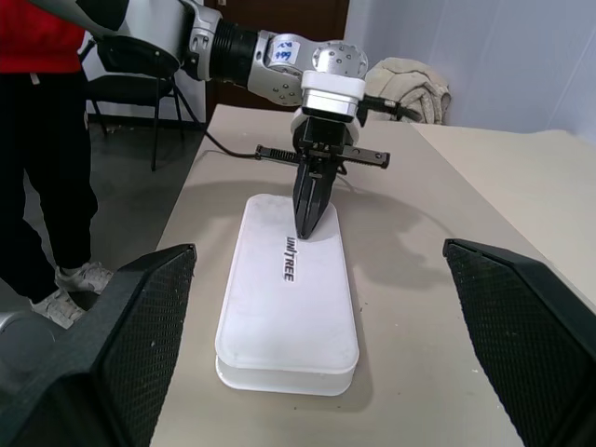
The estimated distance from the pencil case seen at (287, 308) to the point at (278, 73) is 20.7 cm.
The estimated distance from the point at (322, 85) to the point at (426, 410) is 22.7 cm.
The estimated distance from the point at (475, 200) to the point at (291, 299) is 30.8 cm.
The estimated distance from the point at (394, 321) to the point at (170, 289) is 22.7 cm.
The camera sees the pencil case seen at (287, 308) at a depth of 25.5 cm.
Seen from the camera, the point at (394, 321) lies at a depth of 27.6 cm.
